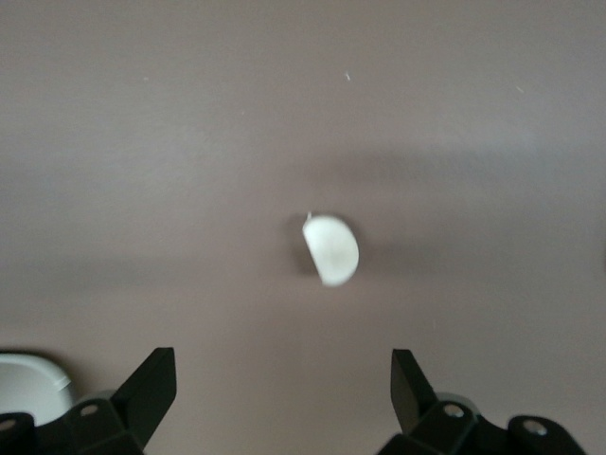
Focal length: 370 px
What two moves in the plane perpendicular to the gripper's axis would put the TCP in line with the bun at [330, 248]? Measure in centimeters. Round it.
3 to the right / 3 up
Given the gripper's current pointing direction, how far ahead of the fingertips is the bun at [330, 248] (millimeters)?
179
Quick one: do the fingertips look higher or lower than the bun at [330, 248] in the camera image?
lower
